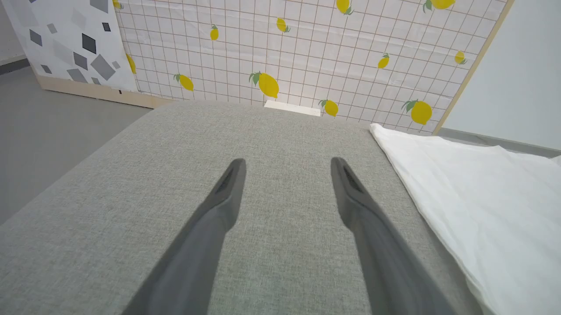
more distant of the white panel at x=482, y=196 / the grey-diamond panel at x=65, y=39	The grey-diamond panel.
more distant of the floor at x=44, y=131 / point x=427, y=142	The floor at x=44, y=131.
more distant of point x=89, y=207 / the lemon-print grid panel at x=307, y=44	The lemon-print grid panel at x=307, y=44.
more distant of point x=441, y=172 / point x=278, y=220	Point x=441, y=172.
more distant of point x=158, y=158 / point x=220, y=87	Point x=220, y=87.
